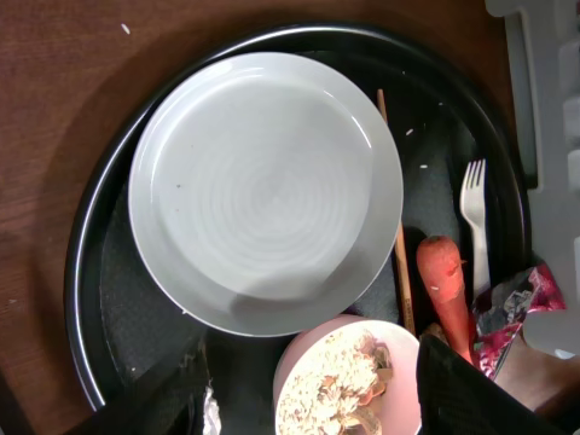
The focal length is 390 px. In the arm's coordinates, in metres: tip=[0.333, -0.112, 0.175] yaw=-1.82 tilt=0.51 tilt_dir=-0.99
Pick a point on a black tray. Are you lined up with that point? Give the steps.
Black tray: pixel (127, 325)
Spot straight below the gripper: (218, 245)
Error right in the picture ≈ -0.057 m
Error up in the picture ≈ -0.051 m
Picture right, in the arm's axes = (cos(yaw), sin(yaw)) = (cos(-1.82), sin(-1.82)) = (-0.247, -0.969)
Picture up, in the arm's axes = (-sin(yaw), cos(yaw)) = (0.969, -0.247)
Move = error right · picture right + error up · picture up = -0.057 · (-0.247, -0.969) + (-0.051) · (0.969, -0.247) = (-0.035, 0.068) m
New position = tip + move = (0.333, -0.112) + (-0.035, 0.068) = (0.298, -0.044) m
Length of the move = √((-0.035)² + 0.068²) = 0.076 m
Lined up (within 0.02 m)? 0.076 ≥ 0.02, so no
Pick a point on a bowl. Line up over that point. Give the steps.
Bowl: pixel (399, 416)
Spot straight below the gripper: (218, 245)
Error right in the picture ≈ 0.133 m
Error up in the picture ≈ -0.136 m
Picture right, in the arm's axes = (cos(yaw), sin(yaw)) = (cos(-1.82), sin(-1.82)) = (-0.247, -0.969)
Picture up, in the arm's axes = (-sin(yaw), cos(yaw)) = (0.969, -0.247)
Move = error right · picture right + error up · picture up = 0.133 · (-0.247, -0.969) + (-0.136) · (0.969, -0.247) = (-0.165, -0.095) m
New position = tip + move = (0.333, -0.112) + (-0.165, -0.095) = (0.168, -0.207) m
Length of the move = √((-0.165)² + (-0.095)²) = 0.190 m
Lined up before moving (within 0.02 m)? 0.190 ≥ 0.02, so no
